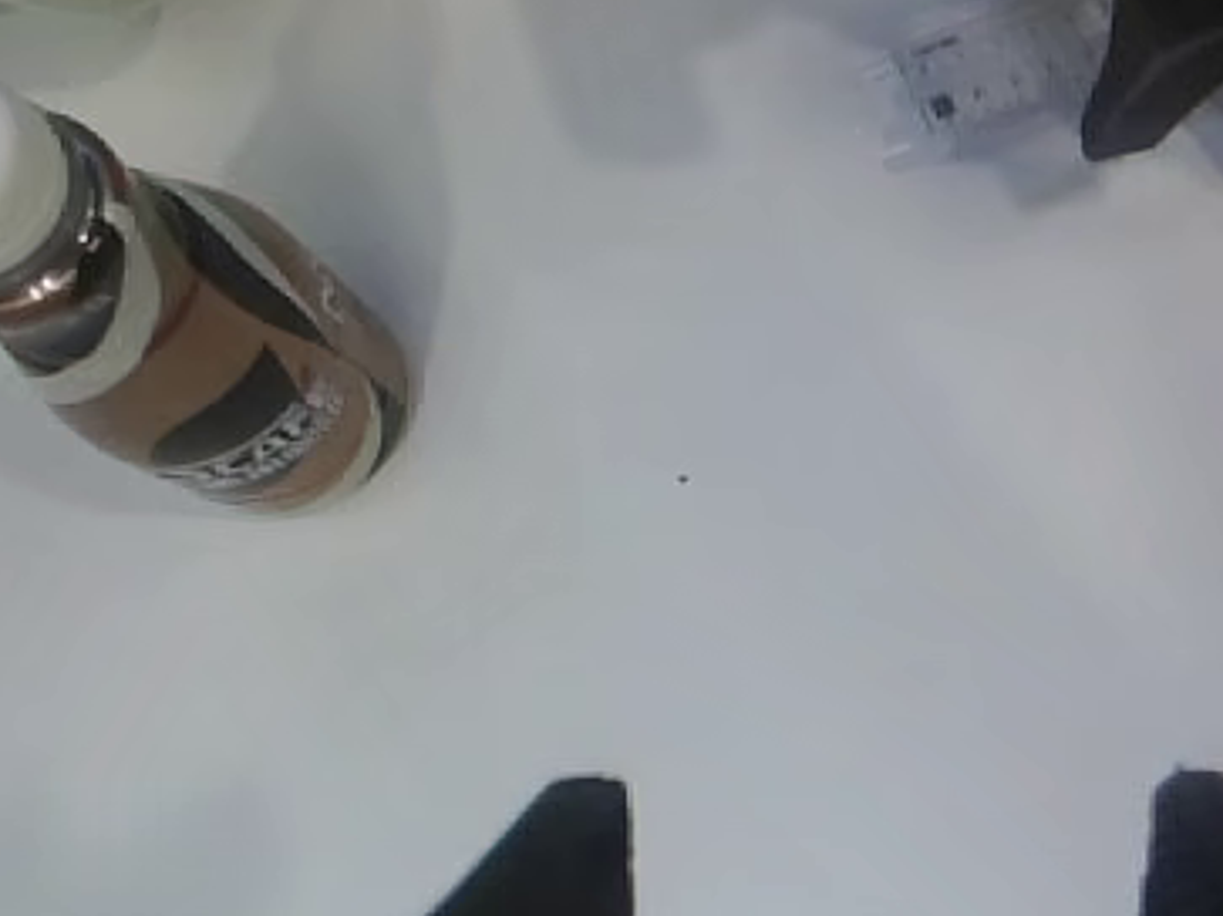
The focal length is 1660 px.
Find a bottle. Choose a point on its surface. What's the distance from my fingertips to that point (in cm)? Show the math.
Where the fingertips would meet: pixel (887, 892), depth ≈ 12.0 cm
Bottle: pixel (163, 311), depth ≈ 29.4 cm
Forward = object depth - fingertip depth = 29.4 - 12.0 = 17.4 cm
Right of the fingertips ≈ -12.4 cm
Down from the fingertips ≈ -5.7 cm
Straight-line distance = √(forward² + right² + down²) = √(17.4² + (-12.4)² + (-5.7)²) = 22.1 cm
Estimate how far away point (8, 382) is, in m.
0.41
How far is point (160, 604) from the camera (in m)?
0.40
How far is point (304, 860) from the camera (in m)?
0.38
